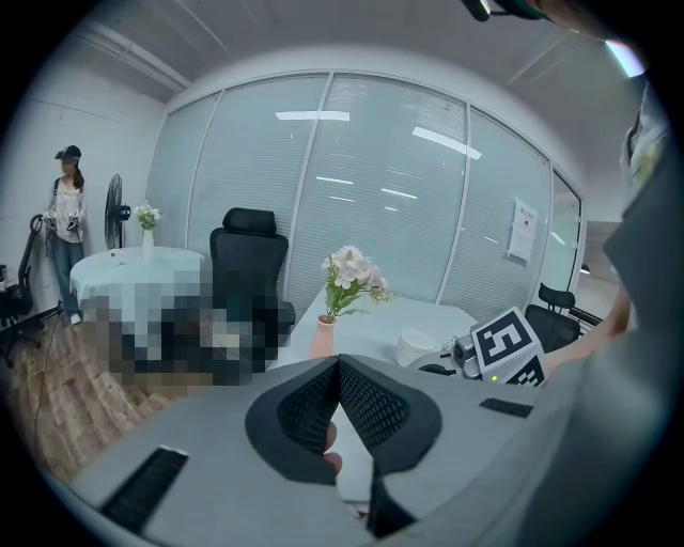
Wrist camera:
**Question:** Please report the distance between the lens and the spot at pixel <472, 214>. Tell me briefly.
**Answer:** It's about 94.0 cm away.

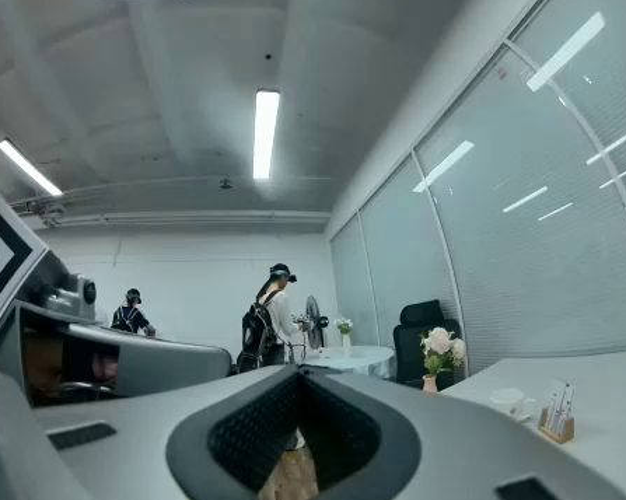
**Question:** Please report the distance between the lens and the spot at pixel <339, 324>. Tell me briefly.
**Answer:** It's about 181.0 cm away.

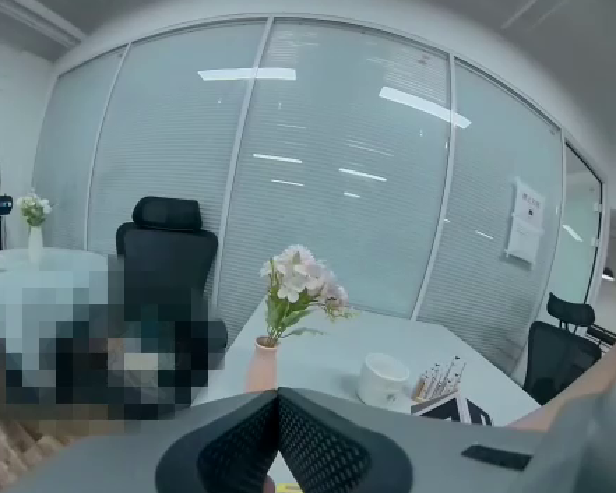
**Question:** Please report the distance between the lens and the spot at pixel <97, 266>. Tell me briefly.
**Answer:** It's about 81.8 cm away.

